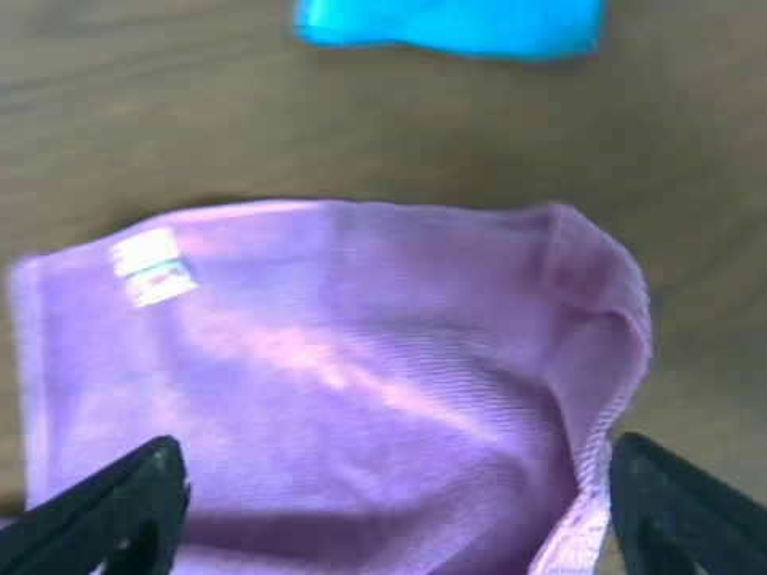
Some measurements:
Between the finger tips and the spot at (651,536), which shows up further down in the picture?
In the picture, the spot at (651,536) appears further down.
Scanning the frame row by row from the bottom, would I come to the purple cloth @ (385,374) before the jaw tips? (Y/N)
N.
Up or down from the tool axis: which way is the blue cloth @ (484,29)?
In the end effector's frame, the vertical direction toward the blue cloth @ (484,29) is up.
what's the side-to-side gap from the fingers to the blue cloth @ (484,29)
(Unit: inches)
Looks like 1.7 in to the right.
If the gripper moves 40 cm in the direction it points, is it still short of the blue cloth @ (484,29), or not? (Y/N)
N
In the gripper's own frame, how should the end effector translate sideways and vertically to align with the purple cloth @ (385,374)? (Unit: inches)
The in-plane displacement from the gripper axis to the purple cloth @ (385,374) amounts to 0.1 in to the left and 2.1 in down.
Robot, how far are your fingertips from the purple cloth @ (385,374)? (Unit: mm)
The fingertips are 121 mm from the purple cloth @ (385,374).
